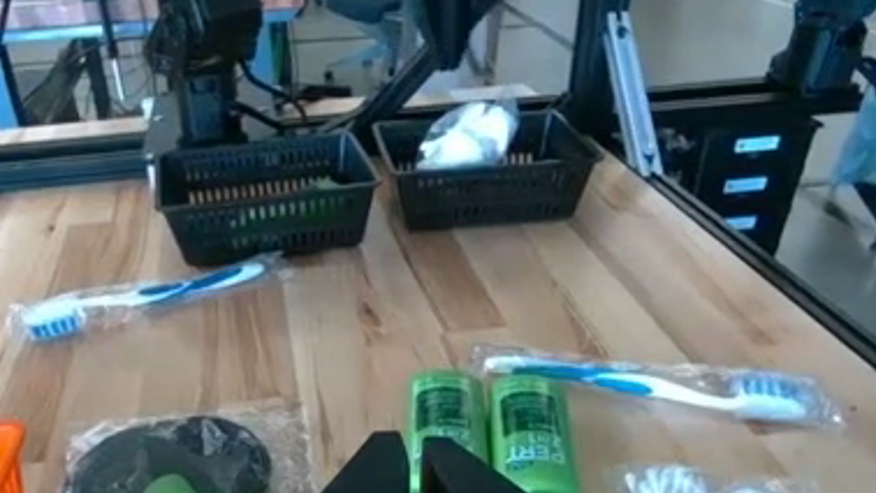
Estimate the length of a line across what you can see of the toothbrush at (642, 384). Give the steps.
True span ≈ 16.1 cm
Endpoints: (484, 368), (807, 401)
Span in pixels = √((807 − 484)² + (401 − 368)²) = 325 px
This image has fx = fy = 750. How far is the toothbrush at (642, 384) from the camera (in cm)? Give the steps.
Distance = focal length × true span ÷ span in pixels = 750 × 16.1 ÷ 325 = 37.2 cm
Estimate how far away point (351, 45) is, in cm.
389.3
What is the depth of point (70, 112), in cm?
221.6
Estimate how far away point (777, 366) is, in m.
0.41
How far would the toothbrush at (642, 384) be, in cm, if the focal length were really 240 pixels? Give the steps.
Distance = focal length × true span ÷ span in pixels = 240 × 16.1 ÷ 325 = 11.9 cm
